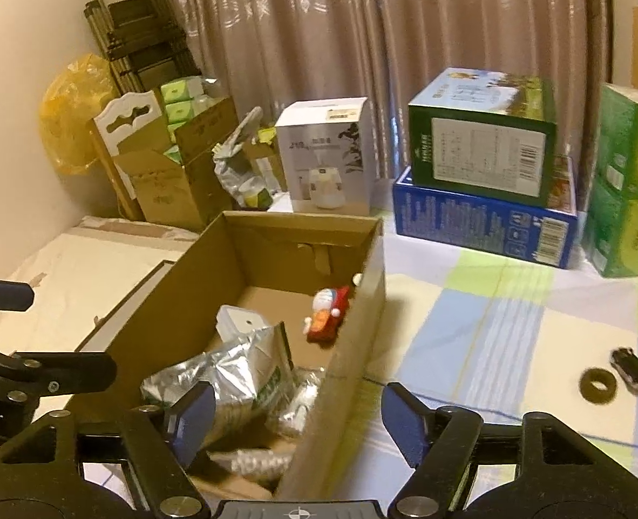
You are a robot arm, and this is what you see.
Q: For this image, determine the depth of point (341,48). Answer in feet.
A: 4.9 ft
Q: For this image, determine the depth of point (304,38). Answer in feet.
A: 5.0 ft
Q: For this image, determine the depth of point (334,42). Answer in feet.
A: 4.9 ft
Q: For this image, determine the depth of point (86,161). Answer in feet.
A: 4.5 ft
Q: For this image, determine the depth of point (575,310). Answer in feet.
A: 1.5 ft
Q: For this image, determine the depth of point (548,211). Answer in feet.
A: 1.6 ft
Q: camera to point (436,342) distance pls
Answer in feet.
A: 1.5 ft
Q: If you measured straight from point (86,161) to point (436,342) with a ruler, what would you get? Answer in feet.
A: 4.9 ft
